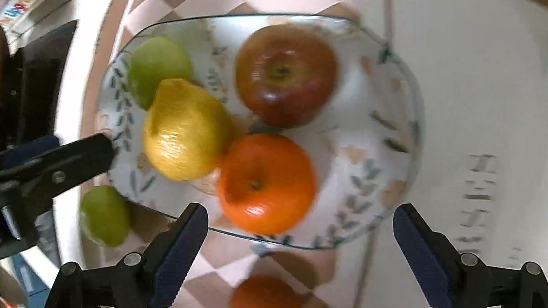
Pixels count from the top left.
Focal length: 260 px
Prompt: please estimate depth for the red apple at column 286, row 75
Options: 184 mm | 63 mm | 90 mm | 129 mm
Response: 129 mm

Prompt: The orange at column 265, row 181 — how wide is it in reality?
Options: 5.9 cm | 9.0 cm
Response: 5.9 cm

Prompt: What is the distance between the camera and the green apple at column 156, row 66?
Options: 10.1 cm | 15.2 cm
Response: 15.2 cm

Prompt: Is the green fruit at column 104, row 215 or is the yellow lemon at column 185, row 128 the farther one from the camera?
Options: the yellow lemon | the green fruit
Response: the green fruit

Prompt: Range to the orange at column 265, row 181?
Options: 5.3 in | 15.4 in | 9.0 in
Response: 5.3 in

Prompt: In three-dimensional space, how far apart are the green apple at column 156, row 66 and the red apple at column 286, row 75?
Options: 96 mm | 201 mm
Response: 96 mm

